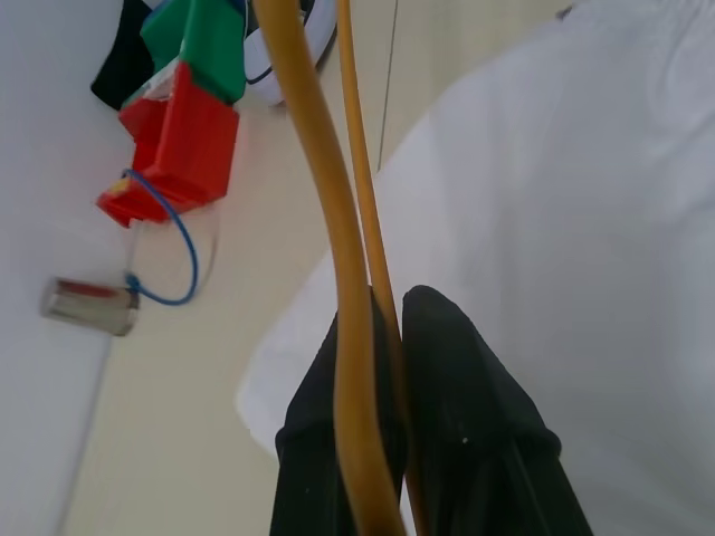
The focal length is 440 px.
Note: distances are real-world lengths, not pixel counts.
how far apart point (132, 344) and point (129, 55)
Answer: Around 373 mm
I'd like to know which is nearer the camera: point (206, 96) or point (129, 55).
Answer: Point (206, 96)
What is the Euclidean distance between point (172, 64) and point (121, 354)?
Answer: Around 321 mm
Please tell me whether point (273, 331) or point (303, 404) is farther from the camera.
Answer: Point (273, 331)
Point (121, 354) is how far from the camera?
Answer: Around 501 mm
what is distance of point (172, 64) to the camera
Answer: Around 437 mm
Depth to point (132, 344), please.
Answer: Around 489 mm
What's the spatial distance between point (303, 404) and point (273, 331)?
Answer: Around 263 mm
